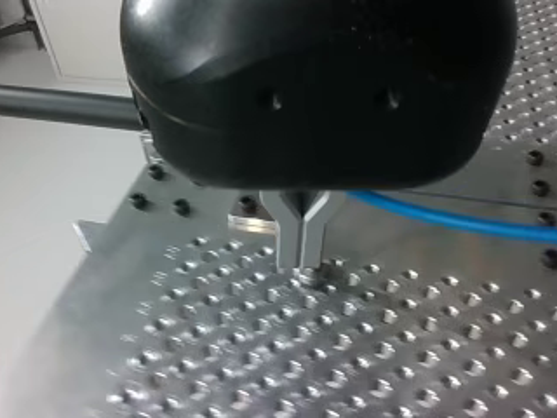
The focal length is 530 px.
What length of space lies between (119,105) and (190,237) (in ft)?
0.716

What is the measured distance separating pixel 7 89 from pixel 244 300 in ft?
1.201

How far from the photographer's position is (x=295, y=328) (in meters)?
0.262

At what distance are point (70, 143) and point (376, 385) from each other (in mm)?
1556

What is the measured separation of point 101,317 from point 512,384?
198 mm

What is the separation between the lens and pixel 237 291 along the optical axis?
0.284m

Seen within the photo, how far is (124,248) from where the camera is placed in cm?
30.6

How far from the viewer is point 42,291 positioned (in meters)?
1.208

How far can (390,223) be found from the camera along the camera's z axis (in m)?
0.314

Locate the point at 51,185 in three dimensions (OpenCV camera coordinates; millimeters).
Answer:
(-643, -67, 1479)

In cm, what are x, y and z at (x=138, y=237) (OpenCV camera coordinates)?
(-8.4, 1.7, 31.2)

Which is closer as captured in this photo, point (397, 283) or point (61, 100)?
point (397, 283)

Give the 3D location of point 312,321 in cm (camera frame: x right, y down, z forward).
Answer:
(1.7, 5.6, 26.5)

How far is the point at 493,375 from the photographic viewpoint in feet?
0.791

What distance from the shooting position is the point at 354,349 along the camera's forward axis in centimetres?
25.2

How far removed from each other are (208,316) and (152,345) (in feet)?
0.102

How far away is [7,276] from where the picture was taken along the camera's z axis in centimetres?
124.9

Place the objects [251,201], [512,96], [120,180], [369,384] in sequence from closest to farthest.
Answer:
1. [369,384]
2. [251,201]
3. [512,96]
4. [120,180]

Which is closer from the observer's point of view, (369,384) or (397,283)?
(369,384)

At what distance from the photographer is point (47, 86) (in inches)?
70.92

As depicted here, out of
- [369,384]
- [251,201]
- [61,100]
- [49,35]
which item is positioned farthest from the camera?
[49,35]

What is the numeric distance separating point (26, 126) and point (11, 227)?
18.30 inches
